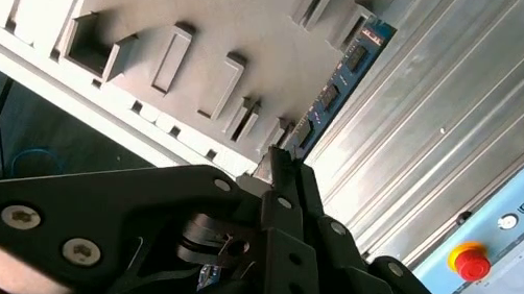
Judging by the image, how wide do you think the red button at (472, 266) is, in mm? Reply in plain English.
Edge to edge, the red button at (472, 266) spans 27 mm.
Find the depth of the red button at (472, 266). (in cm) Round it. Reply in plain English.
Relative to the camera, the red button at (472, 266) sits at a depth of 38 cm.
